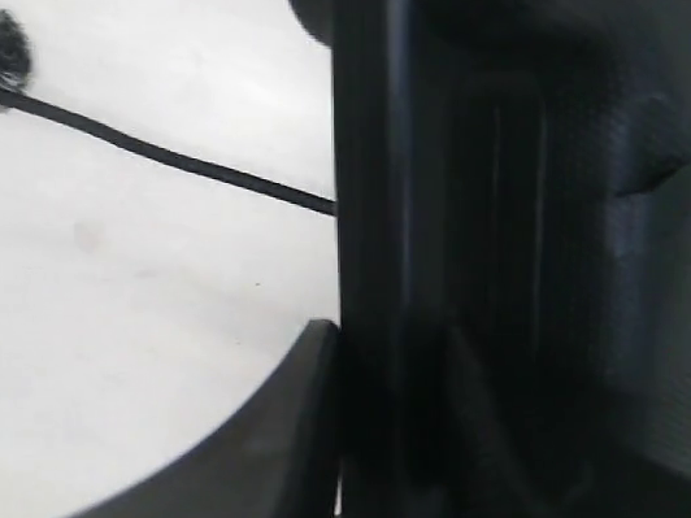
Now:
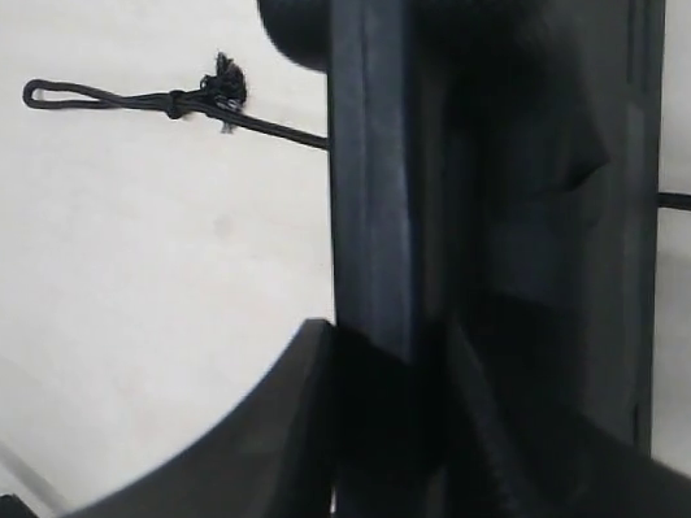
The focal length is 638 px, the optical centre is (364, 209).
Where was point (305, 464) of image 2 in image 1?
on the gripper
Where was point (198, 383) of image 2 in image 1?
[79, 453]
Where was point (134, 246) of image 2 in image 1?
out of view
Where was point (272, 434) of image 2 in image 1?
on the gripper
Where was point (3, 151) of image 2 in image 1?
out of view
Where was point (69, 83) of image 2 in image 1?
out of view
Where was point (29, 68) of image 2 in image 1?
out of view
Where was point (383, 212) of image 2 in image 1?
moved
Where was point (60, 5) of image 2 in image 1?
out of view
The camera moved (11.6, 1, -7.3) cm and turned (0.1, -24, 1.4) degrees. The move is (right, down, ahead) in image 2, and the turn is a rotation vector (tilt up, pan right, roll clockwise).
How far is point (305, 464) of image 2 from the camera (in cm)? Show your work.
In image 1: it moves with the camera, so can't triangulate
Estimated depth ≈ 6.8 cm
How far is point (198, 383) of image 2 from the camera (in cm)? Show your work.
In image 1: (79, 453)
Lens distortion: small
Without the rotation = (79, 453) rotated by (-0.1, 24, -1.4) degrees = (368, 437)
Shift in x = 368 - 198 = 170 px
Pixels from centre = 368 - 364 = 4 px
Depth = (focal length * move right - pixels from centre * move ahead) / shift = (638 * 11.6 - 4 * (-7.3)) / 170 = (7400.8 - (-29.2)) / 170 = 7430 / 170 = 43.7 cm
